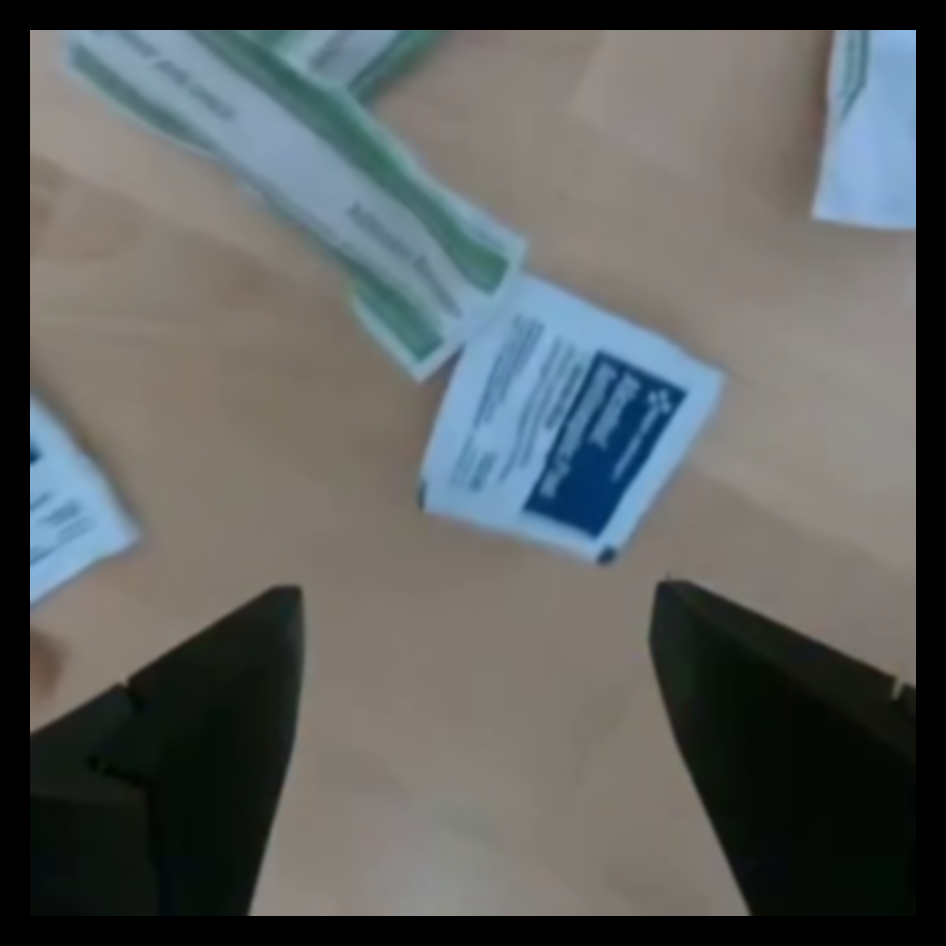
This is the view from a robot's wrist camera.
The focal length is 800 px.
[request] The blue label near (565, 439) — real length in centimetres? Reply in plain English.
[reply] Approximately 3.4 cm.
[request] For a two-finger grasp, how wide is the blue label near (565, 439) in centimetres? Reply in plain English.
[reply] Somewhere near 1.8 cm.
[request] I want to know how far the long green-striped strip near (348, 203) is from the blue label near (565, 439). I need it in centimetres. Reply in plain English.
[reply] Around 6.1 cm.
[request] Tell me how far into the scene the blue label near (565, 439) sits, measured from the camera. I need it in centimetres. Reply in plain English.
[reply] 15.8 cm, roughly.
